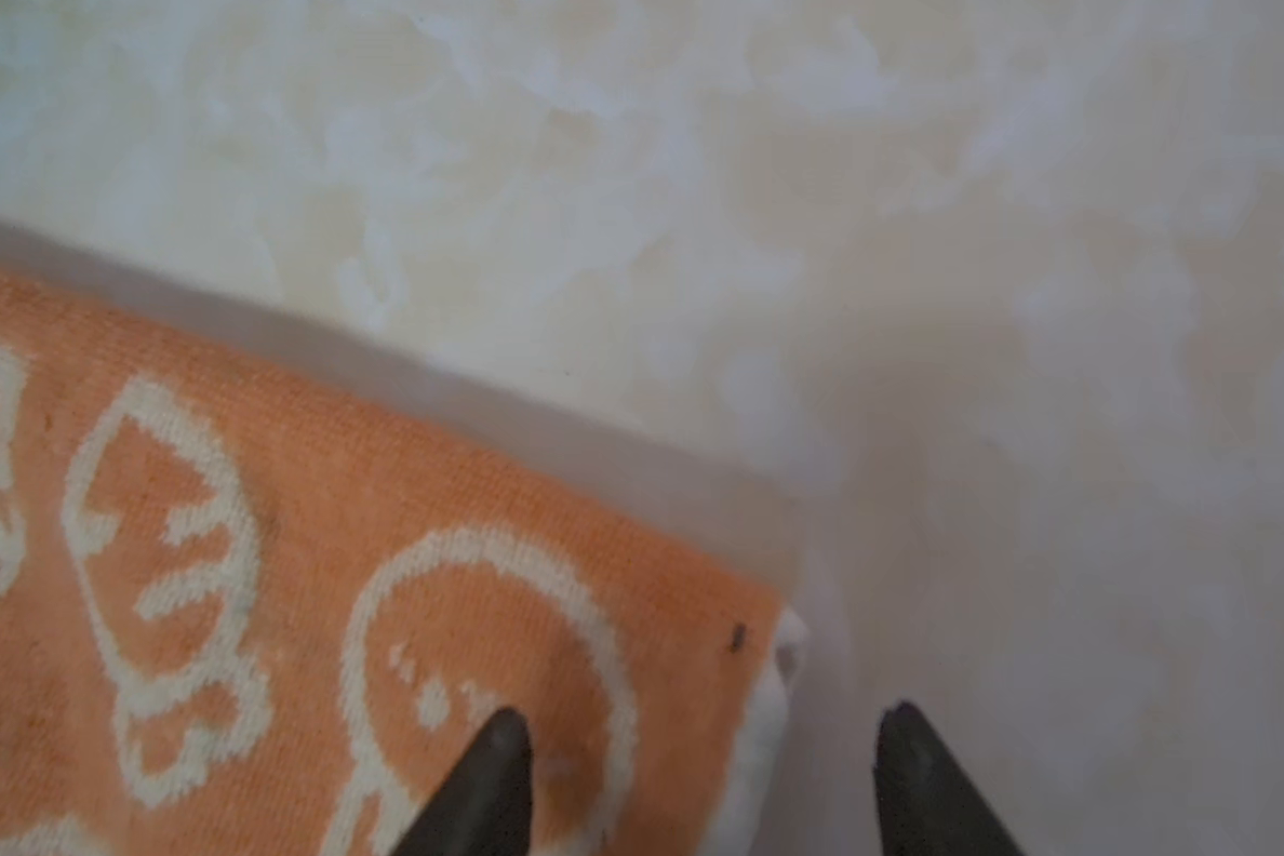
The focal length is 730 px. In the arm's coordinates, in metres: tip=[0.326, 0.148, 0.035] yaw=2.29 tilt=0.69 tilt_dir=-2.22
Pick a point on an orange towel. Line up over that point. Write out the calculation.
Orange towel: at (108, 615)
Going straight down, the gripper lands at: (697, 731)
Offset right in the picture ≈ -0.097 m
Offset up in the picture ≈ 0.013 m
Picture right, in the arm's axes = (cos(yaw), sin(yaw)) = (cos(2.29), sin(2.29)) = (-0.659, 0.752)
Picture up, in the arm's axes = (-sin(yaw), cos(yaw)) = (-0.752, -0.659)
Move = offset right × picture right + offset up × picture up = -0.097 × (-0.659, 0.752) + 0.013 × (-0.752, -0.659) = (0.054, -0.082) m
New position = tip + move = (0.326, 0.148) + (0.054, -0.082) = (0.380, 0.066) m
Distance to move = √(0.054² + (-0.082)²) = 0.098 m
Lined up before the move (within 0.02 m)? 0.098 ≥ 0.02, so no
